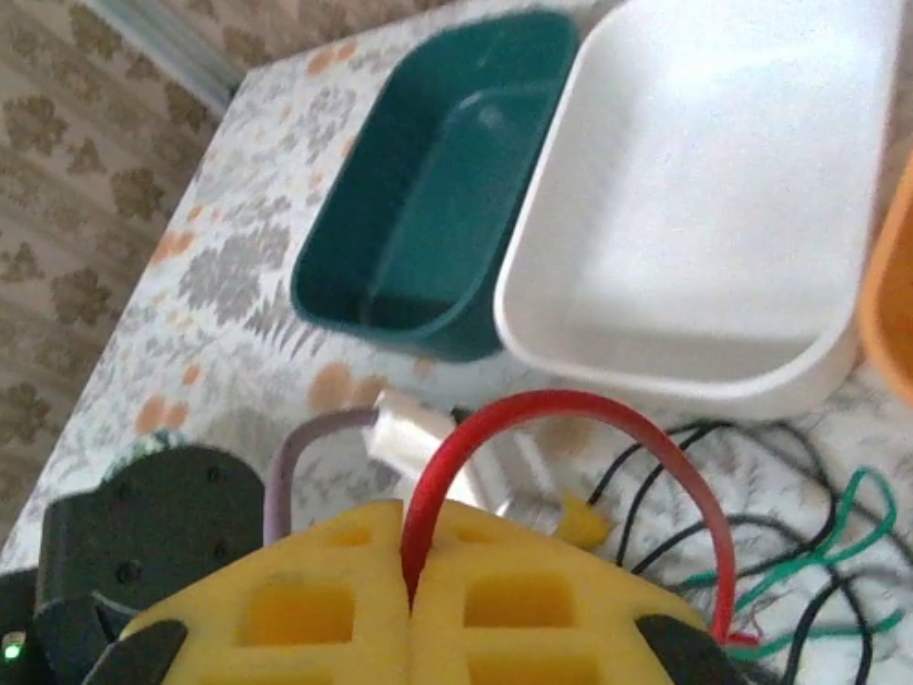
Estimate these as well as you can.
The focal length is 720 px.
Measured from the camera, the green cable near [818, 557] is 28.3 cm away.
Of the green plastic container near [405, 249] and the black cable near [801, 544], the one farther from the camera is the green plastic container.
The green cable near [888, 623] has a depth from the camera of 26.1 cm.
